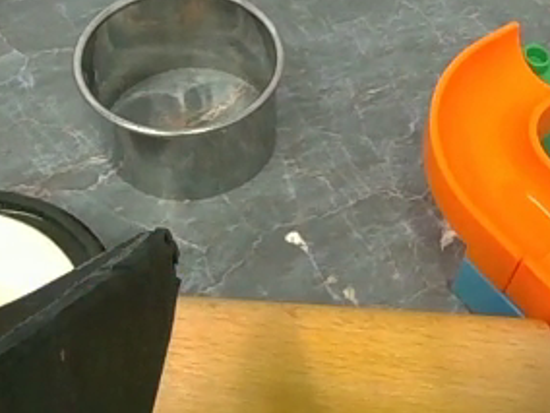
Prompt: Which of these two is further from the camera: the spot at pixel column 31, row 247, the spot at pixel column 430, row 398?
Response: The spot at pixel column 31, row 247

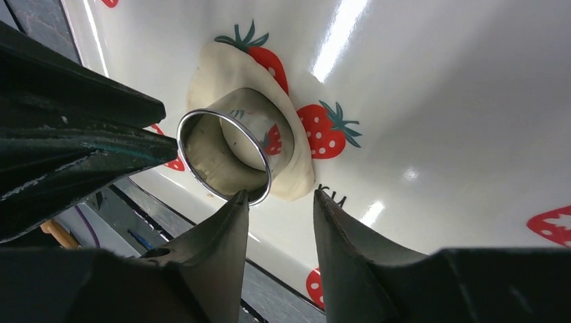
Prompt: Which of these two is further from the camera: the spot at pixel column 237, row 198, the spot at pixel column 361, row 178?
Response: The spot at pixel column 361, row 178

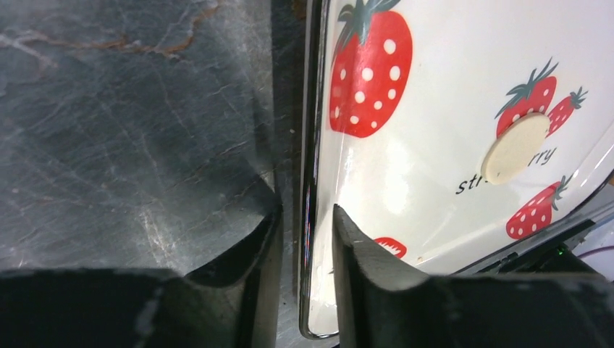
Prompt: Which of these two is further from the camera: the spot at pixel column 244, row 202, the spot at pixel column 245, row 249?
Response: The spot at pixel column 244, row 202

